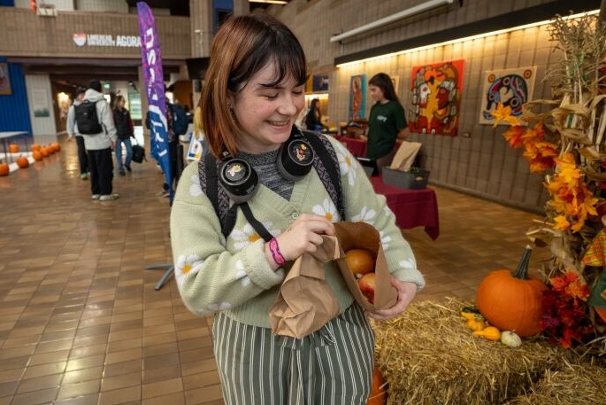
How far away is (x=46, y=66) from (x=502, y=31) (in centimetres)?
1948

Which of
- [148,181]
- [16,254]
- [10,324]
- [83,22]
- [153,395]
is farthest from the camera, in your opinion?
[83,22]

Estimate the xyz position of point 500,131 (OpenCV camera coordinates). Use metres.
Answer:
(3.36, -1.21, 6.87)

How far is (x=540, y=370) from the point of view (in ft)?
6.72

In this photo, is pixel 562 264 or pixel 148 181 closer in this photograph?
pixel 562 264

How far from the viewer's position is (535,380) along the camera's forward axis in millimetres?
2047

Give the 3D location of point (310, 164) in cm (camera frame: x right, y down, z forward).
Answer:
(2, -10, 108)

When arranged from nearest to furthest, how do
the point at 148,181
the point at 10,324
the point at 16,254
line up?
1. the point at 10,324
2. the point at 16,254
3. the point at 148,181

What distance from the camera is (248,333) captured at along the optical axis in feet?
3.56

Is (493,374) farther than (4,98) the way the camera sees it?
No

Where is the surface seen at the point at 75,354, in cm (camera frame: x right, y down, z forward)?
(-156, 104, 262)

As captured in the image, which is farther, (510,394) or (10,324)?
(10,324)

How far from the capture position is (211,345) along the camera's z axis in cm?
276

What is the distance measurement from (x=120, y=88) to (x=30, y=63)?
1079 cm

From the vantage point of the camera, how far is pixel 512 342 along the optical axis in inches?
83.8

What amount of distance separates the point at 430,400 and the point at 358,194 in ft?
4.05

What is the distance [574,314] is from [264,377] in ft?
5.85

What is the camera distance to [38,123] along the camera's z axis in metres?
19.7

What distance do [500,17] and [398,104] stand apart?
3.15 metres

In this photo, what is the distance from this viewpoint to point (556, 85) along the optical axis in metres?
2.13

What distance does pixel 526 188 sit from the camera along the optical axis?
644 centimetres

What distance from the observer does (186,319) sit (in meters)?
3.08

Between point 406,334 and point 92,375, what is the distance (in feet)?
6.41
